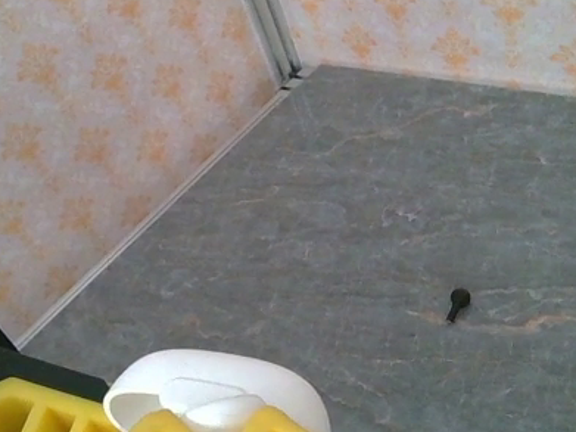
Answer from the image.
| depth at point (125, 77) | 74.5 centimeters |
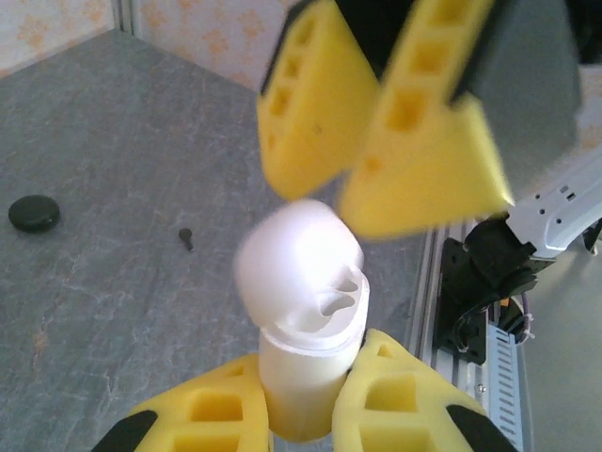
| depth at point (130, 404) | 34.4 centimeters |
